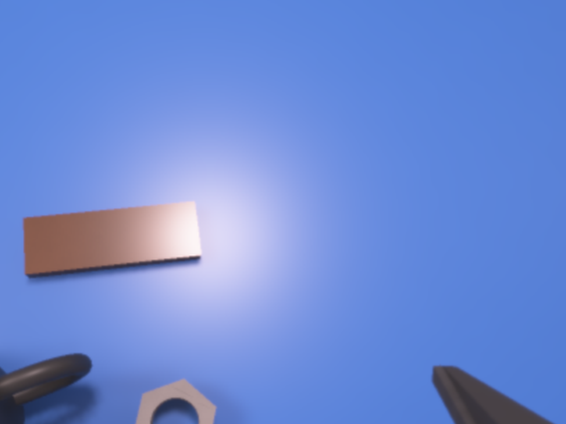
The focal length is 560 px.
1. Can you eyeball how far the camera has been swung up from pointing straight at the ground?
Around 22 degrees.
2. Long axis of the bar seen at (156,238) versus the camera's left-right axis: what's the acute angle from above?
Around 9 degrees.
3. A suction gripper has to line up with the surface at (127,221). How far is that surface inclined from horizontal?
Around 0 degrees.
